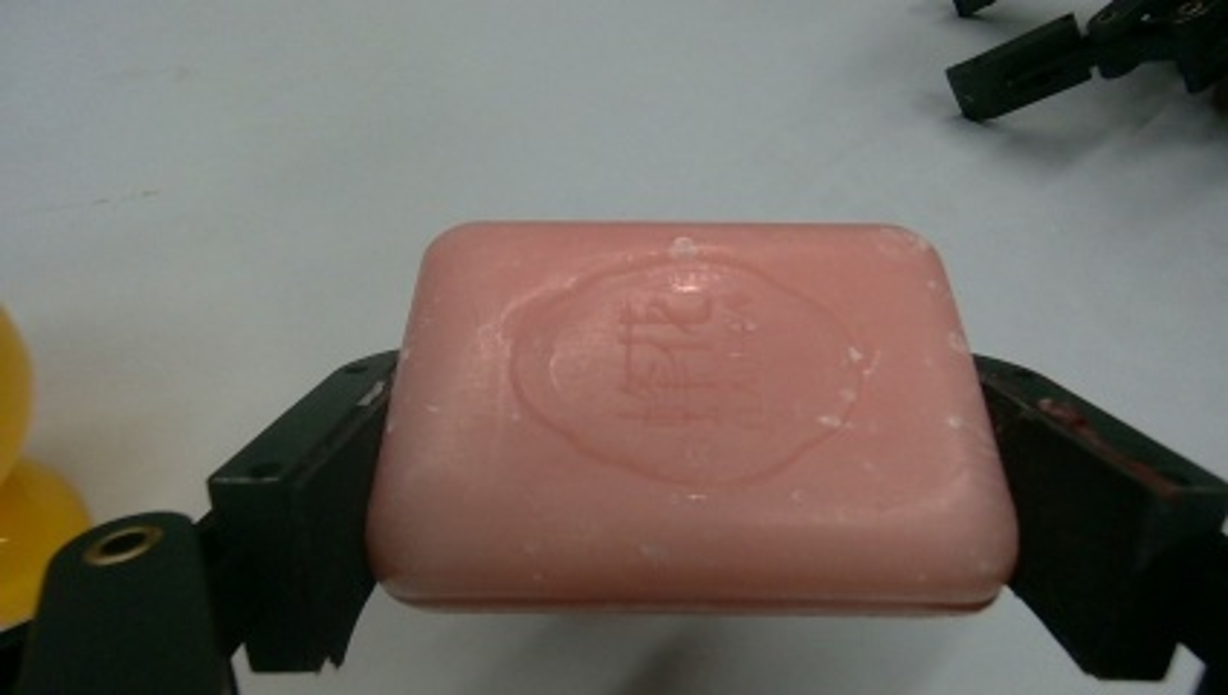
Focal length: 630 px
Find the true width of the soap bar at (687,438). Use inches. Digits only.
1.8
